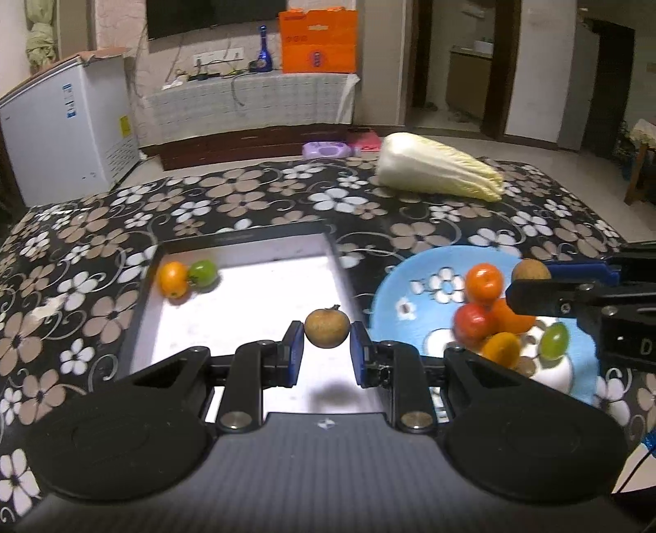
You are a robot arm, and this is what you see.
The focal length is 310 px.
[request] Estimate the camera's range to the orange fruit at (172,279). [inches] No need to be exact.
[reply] 10 in
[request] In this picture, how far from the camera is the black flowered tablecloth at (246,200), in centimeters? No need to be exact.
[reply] 43 cm
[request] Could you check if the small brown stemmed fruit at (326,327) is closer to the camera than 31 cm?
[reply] yep
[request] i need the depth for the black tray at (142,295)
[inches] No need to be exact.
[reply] 9 in
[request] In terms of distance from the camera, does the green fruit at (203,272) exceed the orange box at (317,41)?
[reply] nope
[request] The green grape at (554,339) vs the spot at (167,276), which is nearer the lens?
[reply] the green grape at (554,339)
